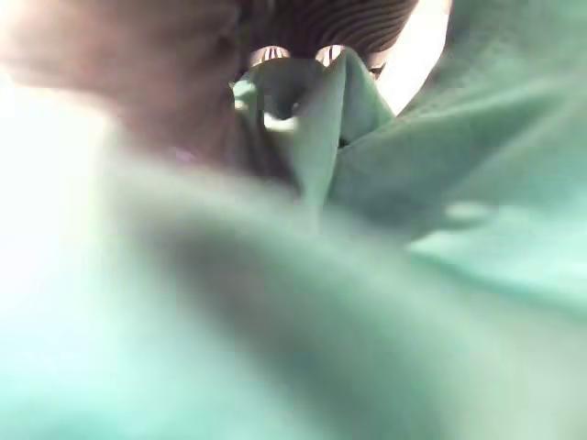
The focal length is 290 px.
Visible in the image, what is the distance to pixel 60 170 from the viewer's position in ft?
0.237

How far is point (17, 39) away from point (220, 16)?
0.191 ft

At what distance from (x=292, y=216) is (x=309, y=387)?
0.159ft

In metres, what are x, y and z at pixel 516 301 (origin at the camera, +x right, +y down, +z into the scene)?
(0.069, 0.020, 0.083)

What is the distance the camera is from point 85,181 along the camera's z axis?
0.237 feet

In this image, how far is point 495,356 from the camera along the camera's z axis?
0.247 ft

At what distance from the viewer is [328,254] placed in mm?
81

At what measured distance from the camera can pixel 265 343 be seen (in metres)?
0.067

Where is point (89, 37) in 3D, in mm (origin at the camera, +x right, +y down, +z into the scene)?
(-47, -48, 71)

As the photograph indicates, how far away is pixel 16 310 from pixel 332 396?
7.1cm

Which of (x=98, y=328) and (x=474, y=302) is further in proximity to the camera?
(x=474, y=302)

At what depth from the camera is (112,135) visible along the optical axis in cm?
8.2

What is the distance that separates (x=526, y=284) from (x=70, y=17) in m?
0.141

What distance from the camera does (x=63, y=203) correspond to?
0.226 feet

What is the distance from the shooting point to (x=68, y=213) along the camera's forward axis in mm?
68

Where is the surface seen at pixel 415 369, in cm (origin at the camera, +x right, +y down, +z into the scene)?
(3.3, 3.3, 6.9)

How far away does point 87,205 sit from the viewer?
7.0 cm

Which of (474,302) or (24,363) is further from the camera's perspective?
(474,302)

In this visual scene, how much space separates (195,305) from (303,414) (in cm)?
3.3

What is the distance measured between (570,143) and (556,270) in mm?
48
